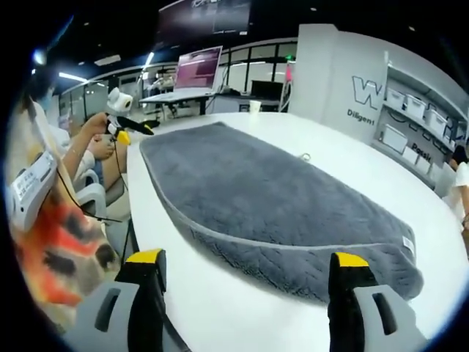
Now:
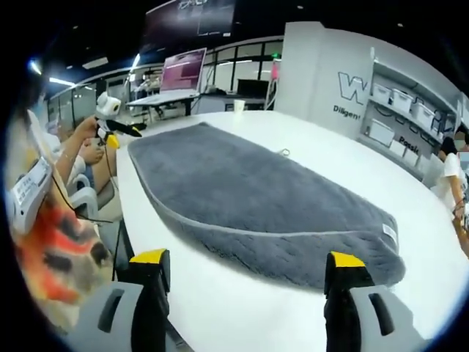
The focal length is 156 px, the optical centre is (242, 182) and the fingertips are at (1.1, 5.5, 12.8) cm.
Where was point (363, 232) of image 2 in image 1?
[386, 245]
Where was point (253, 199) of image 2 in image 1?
[278, 208]
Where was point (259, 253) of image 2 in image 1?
[288, 270]
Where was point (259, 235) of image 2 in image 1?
[286, 248]
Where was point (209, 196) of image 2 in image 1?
[230, 203]
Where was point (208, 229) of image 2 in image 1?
[230, 242]
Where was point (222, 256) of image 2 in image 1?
[246, 272]
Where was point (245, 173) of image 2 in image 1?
[267, 178]
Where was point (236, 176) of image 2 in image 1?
[257, 181]
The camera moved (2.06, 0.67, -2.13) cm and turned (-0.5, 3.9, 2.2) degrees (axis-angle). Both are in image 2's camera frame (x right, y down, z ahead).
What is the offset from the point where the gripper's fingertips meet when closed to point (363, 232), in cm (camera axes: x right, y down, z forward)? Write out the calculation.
Match in image 1: (386, 245)
Lens distortion: too large to triangulate
Estimated depth ≈ 19.5 cm
Right of the camera ≈ 20.6 cm
Down from the camera ≈ 8.4 cm
From the fingertips = (right, down, depth) − fingertips = (20.6, 8.4, 19.5) − (1.1, 5.5, 12.8) = (19.5, 2.9, 6.7) cm
Would the fingertips close on that exact spot? no
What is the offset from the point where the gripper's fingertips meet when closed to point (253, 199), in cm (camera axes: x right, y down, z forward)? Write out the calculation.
Match in image 1: (278, 208)
Lens distortion: small
Without the rotation = (278, 208) rotated by (0.5, -3.9, -2.2) degrees = (268, 205)
Disparity in x = 268 − 253 = 15 px
Pixels from centre = 268 − 242 = 26 px
Depth = (focal length × move right − pixels from centre × move ahead) ÷ disparity = (156 × 2.06 − 26 × (-2.13)) ÷ 15 = (321.36 − (-55.38)) ÷ 15 = 376.74 ÷ 15 = 25.1 cm
Right of the camera = (x − centre x) × depth ÷ focal length = (253 − 242) × 25.1 ÷ 156 = 1.8 cm
Down from the camera = (y − centre y) × depth ÷ focal length = (199 − 182) × 25.1 ÷ 156 = 2.7 cm
From the fingertips = (right, down, depth) − fingertips = (1.8, 2.7, 25.1) − (1.1, 5.5, 12.8) = (0.7, -2.8, 12.3) cm
Would the fingertips close on that exact spot? no
